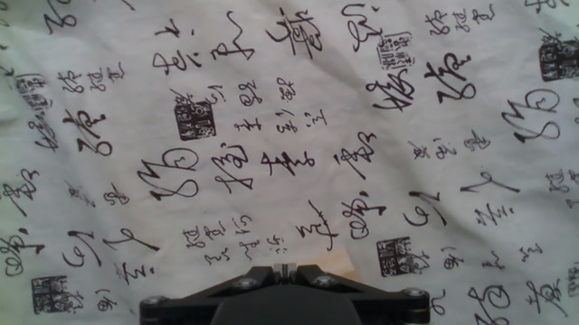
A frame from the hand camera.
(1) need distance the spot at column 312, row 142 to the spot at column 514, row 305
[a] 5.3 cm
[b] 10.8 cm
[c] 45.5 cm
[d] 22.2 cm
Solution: [d] 22.2 cm
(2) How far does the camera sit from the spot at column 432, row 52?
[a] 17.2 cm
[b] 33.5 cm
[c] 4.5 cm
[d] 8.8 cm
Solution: [b] 33.5 cm
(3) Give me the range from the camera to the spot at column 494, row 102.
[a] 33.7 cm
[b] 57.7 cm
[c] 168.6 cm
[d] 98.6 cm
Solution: [a] 33.7 cm
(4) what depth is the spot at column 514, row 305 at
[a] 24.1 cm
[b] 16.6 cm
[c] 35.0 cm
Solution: [c] 35.0 cm
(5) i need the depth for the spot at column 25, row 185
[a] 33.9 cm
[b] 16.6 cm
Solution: [a] 33.9 cm
